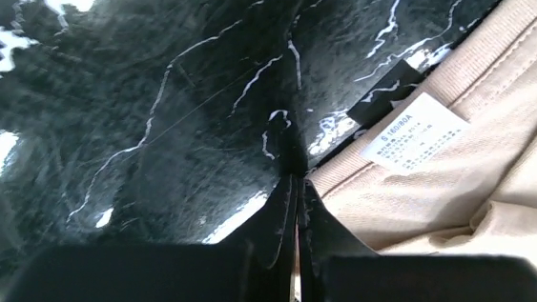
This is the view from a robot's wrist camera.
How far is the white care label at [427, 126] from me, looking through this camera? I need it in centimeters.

About 13 cm

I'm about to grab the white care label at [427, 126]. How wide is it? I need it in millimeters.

About 32 mm

